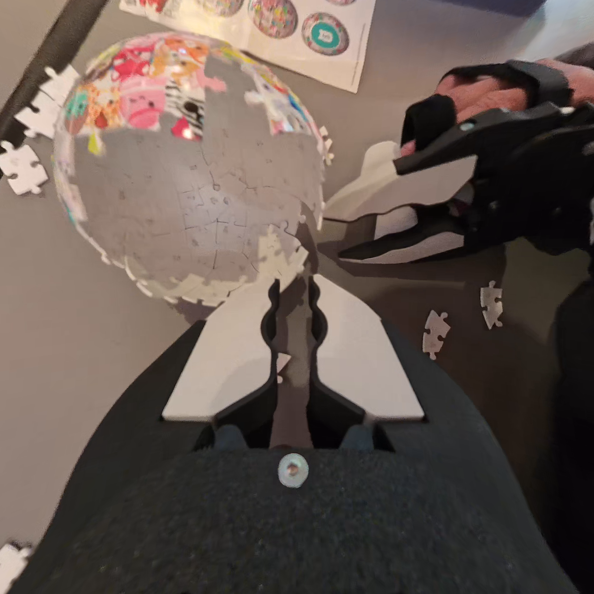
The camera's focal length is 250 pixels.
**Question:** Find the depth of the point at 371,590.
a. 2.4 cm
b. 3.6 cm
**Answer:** b

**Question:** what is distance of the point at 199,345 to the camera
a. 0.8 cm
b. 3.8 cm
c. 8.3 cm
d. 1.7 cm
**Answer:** c

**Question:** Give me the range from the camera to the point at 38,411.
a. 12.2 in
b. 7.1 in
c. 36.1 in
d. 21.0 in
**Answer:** b

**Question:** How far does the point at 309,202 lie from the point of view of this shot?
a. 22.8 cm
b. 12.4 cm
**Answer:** b

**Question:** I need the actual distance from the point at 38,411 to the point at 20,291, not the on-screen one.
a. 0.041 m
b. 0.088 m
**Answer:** b

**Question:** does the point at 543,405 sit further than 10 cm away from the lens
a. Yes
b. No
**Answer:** a

